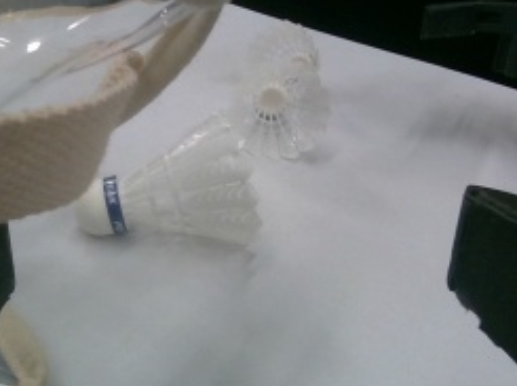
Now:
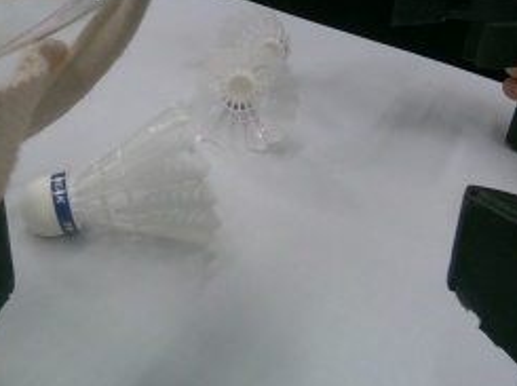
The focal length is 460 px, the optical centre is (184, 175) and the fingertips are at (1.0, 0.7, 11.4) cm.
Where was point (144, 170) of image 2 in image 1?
[190, 173]
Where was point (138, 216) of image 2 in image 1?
[183, 216]
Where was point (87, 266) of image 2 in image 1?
[135, 264]
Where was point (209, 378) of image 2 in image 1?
[252, 366]
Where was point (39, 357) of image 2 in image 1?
[97, 342]
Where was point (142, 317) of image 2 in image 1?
[188, 310]
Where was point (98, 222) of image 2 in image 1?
[144, 223]
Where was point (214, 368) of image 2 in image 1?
[256, 356]
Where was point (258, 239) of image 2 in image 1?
[294, 240]
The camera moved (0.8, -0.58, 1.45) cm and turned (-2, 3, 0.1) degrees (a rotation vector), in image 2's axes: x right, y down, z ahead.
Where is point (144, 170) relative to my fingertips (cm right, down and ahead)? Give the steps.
Same point in image 1: (190, 173)
Lens distortion: small
Corrected for the turn = (190, 173) rotated by (2, -3, -0.1) degrees = (166, 157)
Parallax in x = 166 - 144 = 22 px
Pixels from centre = 166 - 184 = -18 px
Depth = (focal length * move right - pixels from centre * move ahead) / parallax = (460 * 0.8 - (-18) * 1.45) / 22 = (368 - (-26.1)) / 22 = 394.1 / 22 = 17.9 cm
Right of the camera = (x - centre x) * depth / focal length = (144 - 184) * 17.9 / 460 = -1.6 cm
Down from the camera = (y - centre y) * depth / focal length = (170 - 175) * 17.9 / 460 = -0.2 cm
Offset = (right, down, depth) - fingertips = (-1.6, -0.2, 17.9) - (1.0, 0.7, 11.4) = (-2.6, -0.9, 6.5) cm
Would closing now pinch that exact spot? no
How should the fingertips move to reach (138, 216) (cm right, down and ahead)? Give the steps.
Same point in image 1: (183, 216)
Lens distortion: small
Corrected for the turn = (183, 216) rotated by (2, -3, -0.1) degrees = (159, 200)
Parallax in x = 159 - 138 = 21 px
Pixels from centre = 159 - 184 = -25 px
Depth = (focal length * move right - pixels from centre * move ahead) / parallax = (460 * 0.8 - (-25) * 1.45) / 21 = (368 - (-36.25)) / 21 = 404.25 / 21 = 19.2 cm
Right of the camera = (x - centre x) * depth / focal length = (138 - 184) * 19.2 / 460 = -1.9 cm
Down from the camera = (y - centre y) * depth / focal length = (216 - 175) * 19.2 / 460 = 1.7 cm
Offset = (right, down, depth) - fingertips = (-1.9, 1.7, 19.2) - (1.0, 0.7, 11.4) = (-2.9, 1.0, 7.8) cm
Would closing now pinch that exact spot? no
